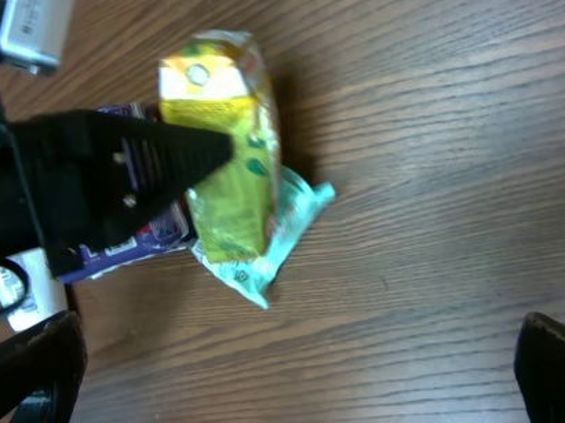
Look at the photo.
I need to know whether the teal packet is less than 200mm from the hand's fingertips.
=> No.
